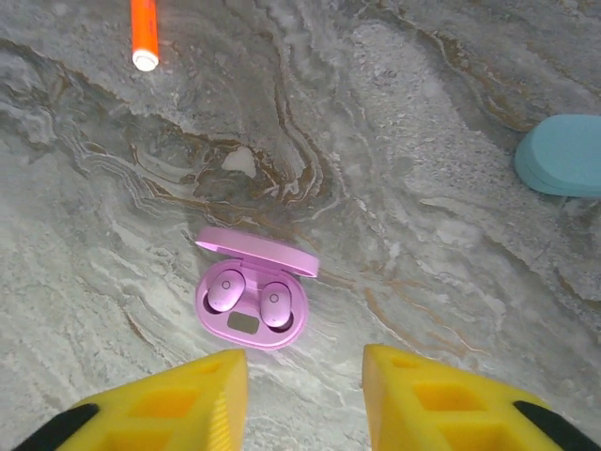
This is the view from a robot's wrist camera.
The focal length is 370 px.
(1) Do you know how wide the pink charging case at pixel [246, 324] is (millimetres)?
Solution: approximately 56 millimetres
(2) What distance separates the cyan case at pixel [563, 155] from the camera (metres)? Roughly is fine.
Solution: approximately 0.19 metres
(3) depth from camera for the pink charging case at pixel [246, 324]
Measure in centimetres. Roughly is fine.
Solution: approximately 18 centimetres
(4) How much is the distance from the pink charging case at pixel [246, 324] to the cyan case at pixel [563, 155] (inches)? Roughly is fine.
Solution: approximately 7 inches
